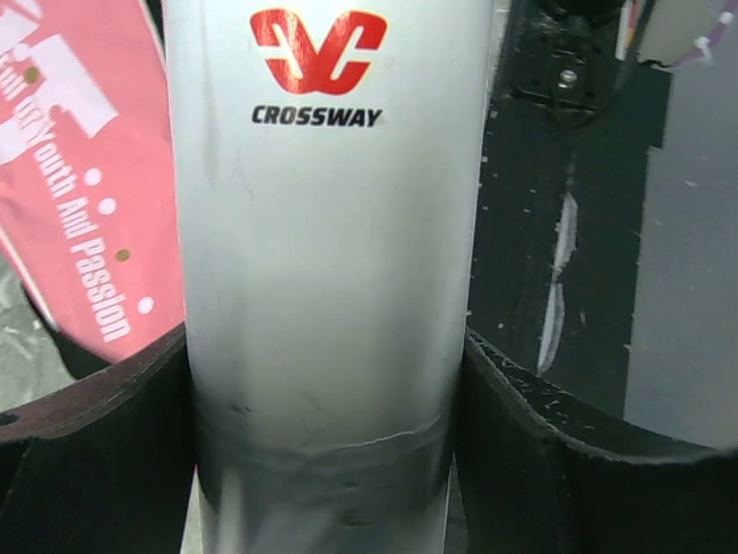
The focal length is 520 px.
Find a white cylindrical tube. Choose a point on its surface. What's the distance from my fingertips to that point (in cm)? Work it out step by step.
Where the fingertips would meet: at (333, 332), depth ~ 14.9 cm
White cylindrical tube: at (327, 73), depth ~ 7.9 cm
Forward = object depth - fingertip depth = 7.9 - 14.9 = -7.0 cm
Right of the fingertips ~ 0.2 cm
Down from the fingertips ~ -4.8 cm
Straight-line distance = sqrt(forward**2 + right**2 + down**2) = sqrt((-7.0)**2 + 0.2**2 + (-4.8)**2) = 8.5 cm
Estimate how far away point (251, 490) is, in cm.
10.3
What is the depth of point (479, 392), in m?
0.11
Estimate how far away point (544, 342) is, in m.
0.32
